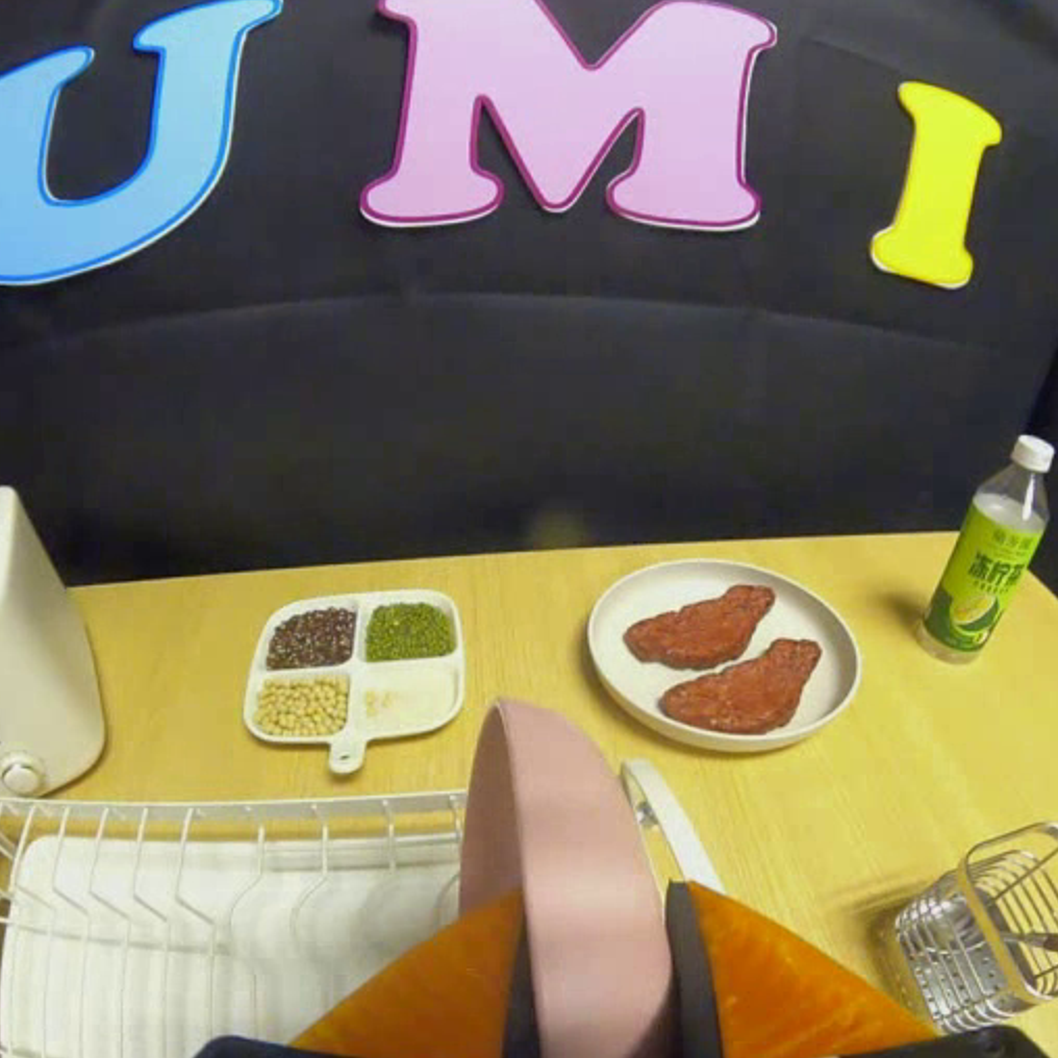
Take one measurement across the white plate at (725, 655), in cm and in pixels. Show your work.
Actual size ≈ 19.9 cm
Edge pixels: (590, 656), (859, 656)
Apparent size = 859 − 590 = 269 px
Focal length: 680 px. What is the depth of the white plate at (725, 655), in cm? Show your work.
Distance = focal length × actual size ÷ apparent size = 680 × 19.9 ÷ 269 = 50.3 cm
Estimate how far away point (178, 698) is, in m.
0.41
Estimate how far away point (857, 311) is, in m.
0.60
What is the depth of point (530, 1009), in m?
0.09
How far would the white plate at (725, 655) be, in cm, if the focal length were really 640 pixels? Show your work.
Distance = focal length × actual size ÷ apparent size = 640 × 19.9 ÷ 269 = 47.3 cm
